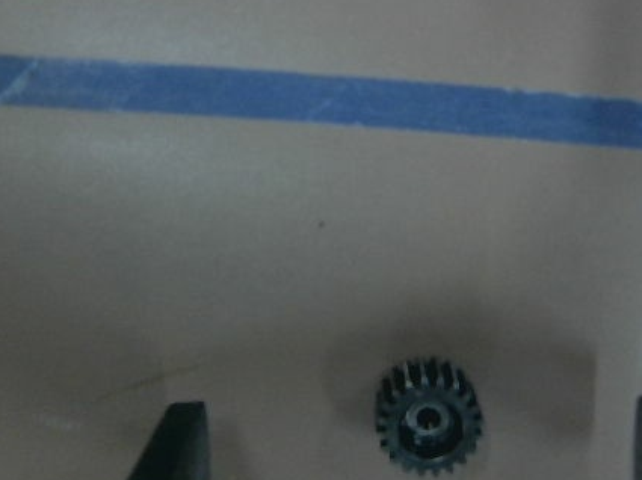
The camera sees the gear at (426, 405) at a depth of 146 millimetres.
The width of the gear at (426, 405) is 21 millimetres.
